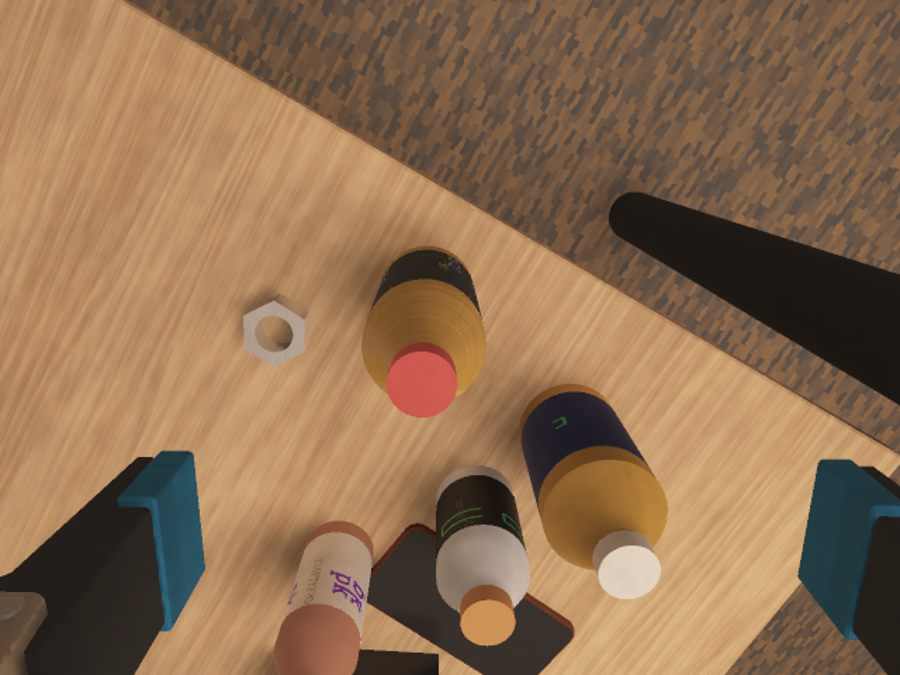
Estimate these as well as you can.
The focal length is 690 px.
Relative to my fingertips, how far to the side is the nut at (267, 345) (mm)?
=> left by 130 mm
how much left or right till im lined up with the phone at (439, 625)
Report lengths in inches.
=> left by 0.7 in
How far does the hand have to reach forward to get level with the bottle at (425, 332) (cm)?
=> 19.2 cm
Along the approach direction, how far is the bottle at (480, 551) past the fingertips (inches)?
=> 9.6 in
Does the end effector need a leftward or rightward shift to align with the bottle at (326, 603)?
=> left
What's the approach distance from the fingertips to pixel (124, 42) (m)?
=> 0.337 m
